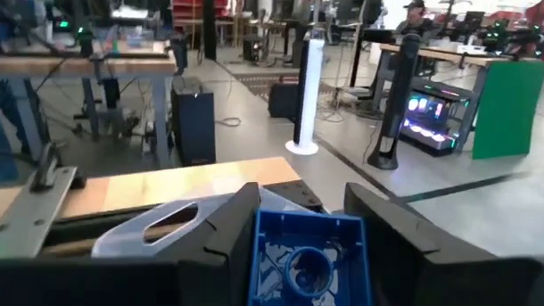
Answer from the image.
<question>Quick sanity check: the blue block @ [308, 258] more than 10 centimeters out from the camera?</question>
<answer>no</answer>
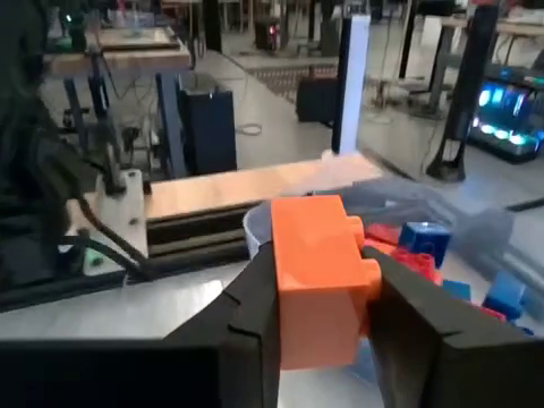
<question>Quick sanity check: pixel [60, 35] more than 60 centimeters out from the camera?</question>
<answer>yes</answer>
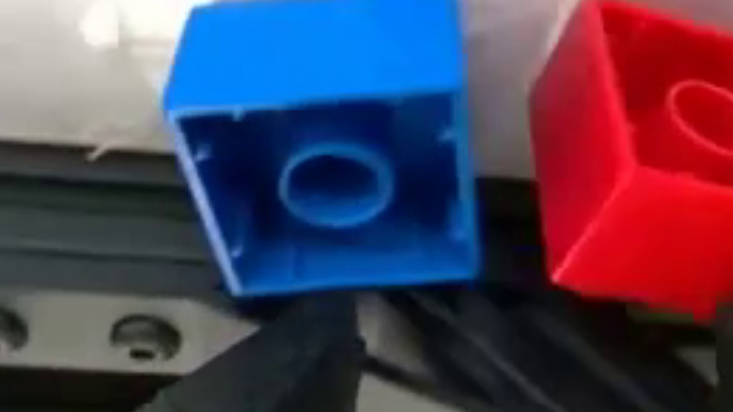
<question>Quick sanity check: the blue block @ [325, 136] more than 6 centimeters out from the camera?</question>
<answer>yes</answer>
